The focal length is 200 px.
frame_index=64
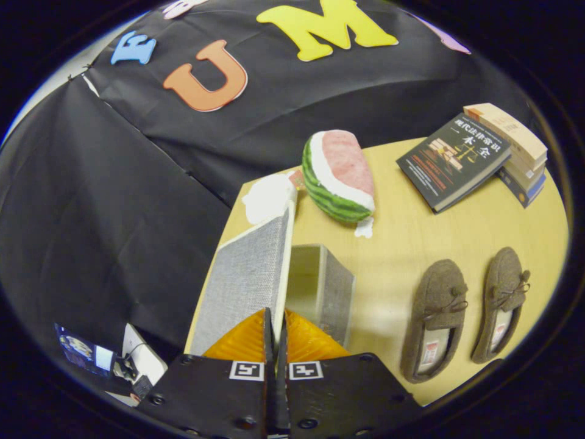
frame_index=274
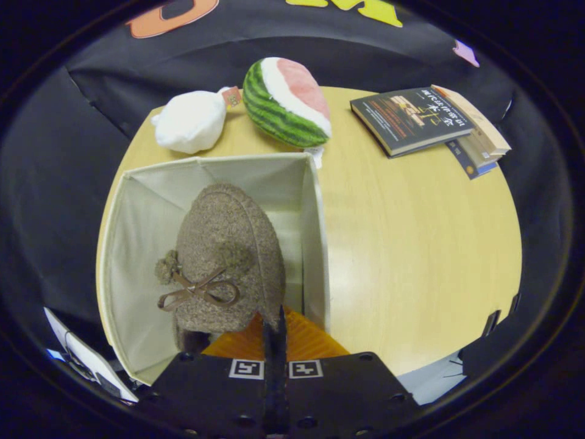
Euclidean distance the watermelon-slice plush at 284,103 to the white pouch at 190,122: 163 millimeters
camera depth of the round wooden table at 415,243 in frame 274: 277 millimeters
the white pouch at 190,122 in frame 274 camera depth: 261 millimeters
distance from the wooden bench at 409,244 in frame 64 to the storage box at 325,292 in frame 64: 233 millimeters
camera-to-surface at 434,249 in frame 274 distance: 271 millimeters
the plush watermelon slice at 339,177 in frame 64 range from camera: 366 millimeters
